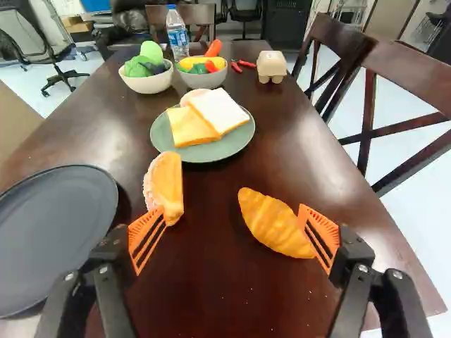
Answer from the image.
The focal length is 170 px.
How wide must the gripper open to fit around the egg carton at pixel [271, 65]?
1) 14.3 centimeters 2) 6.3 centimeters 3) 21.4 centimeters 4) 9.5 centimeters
4)
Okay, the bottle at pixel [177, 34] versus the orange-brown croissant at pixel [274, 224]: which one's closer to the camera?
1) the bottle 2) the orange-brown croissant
2)
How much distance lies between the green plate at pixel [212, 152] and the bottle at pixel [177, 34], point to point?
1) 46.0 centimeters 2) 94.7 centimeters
1)
